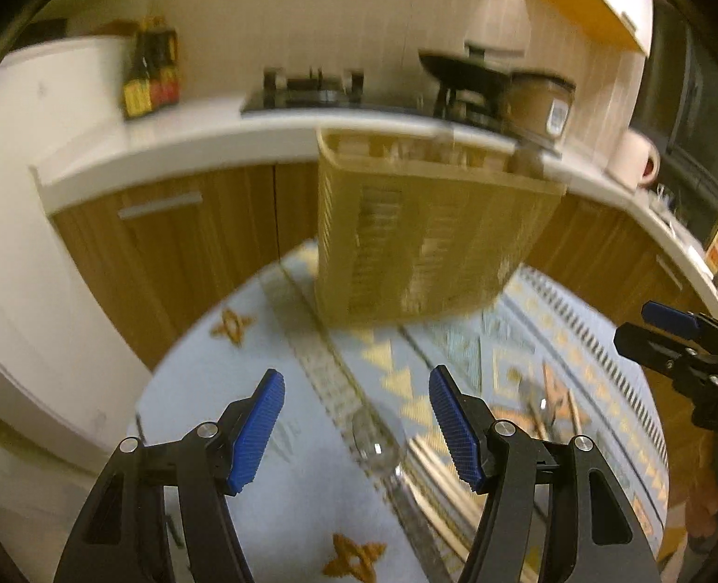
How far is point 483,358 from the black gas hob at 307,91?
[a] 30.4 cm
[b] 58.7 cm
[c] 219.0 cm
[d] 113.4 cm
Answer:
[b] 58.7 cm
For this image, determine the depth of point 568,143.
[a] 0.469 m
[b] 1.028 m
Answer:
[b] 1.028 m
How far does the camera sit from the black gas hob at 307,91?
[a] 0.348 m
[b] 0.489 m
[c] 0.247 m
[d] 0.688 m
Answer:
[b] 0.489 m
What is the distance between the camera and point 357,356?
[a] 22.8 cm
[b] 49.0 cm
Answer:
[a] 22.8 cm
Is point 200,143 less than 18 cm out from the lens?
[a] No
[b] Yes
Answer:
[a] No
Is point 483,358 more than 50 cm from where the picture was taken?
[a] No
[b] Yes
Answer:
[a] No
